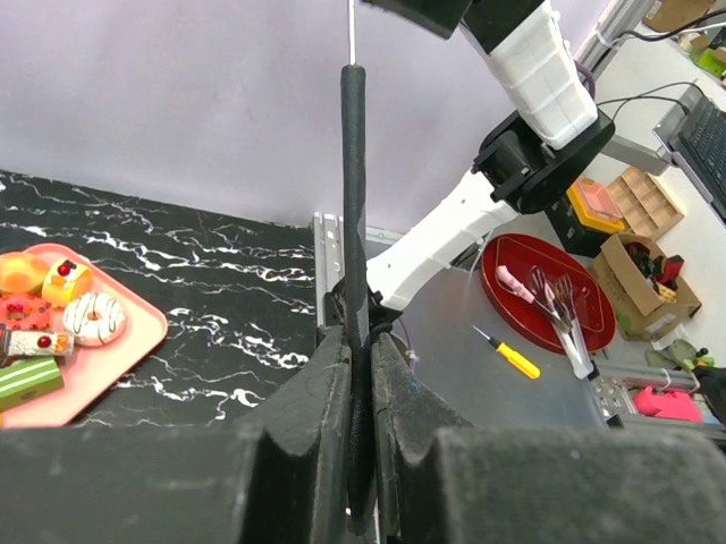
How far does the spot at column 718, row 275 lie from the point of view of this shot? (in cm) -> Maybe 220.2 cm.
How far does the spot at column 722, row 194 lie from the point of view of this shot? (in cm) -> Maybe 61.6 cm.
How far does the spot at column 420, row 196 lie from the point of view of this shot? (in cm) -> Maybe 89.7 cm.
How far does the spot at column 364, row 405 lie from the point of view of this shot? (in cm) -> Maybe 11.9 cm.
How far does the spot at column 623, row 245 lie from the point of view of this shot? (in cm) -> Maybe 243.8 cm.
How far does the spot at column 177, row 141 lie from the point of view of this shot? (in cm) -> Maybe 76.6 cm.
